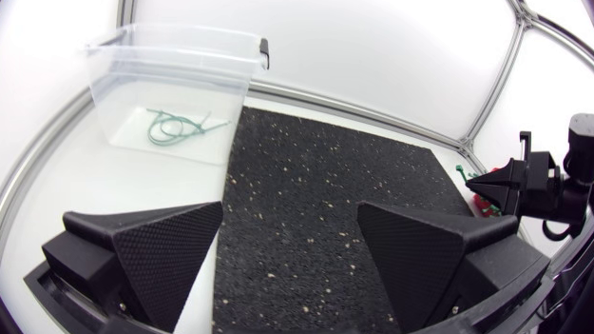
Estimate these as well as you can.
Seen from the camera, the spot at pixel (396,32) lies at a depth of 47.4 centimetres.
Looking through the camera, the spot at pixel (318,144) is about 43.3 centimetres away.
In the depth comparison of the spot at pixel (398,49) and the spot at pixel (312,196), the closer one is the spot at pixel (312,196).
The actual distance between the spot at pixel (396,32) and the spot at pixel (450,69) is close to 27.5 centimetres.
